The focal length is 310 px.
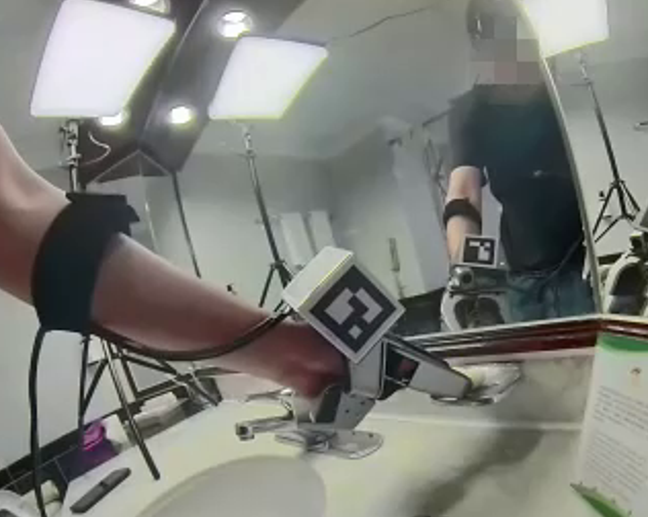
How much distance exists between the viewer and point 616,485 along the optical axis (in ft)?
0.358

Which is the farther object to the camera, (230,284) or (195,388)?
(230,284)

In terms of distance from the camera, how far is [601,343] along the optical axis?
16.6cm

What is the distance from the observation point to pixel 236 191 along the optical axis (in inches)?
81.52

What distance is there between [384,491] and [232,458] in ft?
1.246

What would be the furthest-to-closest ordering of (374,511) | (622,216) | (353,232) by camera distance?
(353,232) → (622,216) → (374,511)

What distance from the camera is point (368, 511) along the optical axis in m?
0.252

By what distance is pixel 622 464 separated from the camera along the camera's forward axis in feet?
0.364

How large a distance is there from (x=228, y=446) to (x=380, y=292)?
1.898ft

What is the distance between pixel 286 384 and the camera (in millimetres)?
281

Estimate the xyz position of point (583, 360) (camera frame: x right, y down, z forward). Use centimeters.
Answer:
(26.7, 9.2, 23.2)

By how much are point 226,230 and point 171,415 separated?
1.091 metres

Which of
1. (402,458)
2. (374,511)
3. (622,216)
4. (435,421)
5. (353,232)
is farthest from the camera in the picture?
(353,232)

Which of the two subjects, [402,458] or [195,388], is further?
[195,388]

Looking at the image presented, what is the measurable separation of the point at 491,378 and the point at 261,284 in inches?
69.24

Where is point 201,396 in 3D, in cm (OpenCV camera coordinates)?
(-47.3, 46.9, 108.8)

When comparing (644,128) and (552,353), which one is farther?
(644,128)

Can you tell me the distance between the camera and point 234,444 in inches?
24.18

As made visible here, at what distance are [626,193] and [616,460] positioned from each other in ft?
4.227

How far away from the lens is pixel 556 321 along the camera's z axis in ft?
0.854

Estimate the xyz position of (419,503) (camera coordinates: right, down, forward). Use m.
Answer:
(0.081, 0.242, 0.233)

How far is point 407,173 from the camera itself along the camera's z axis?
2.126 metres
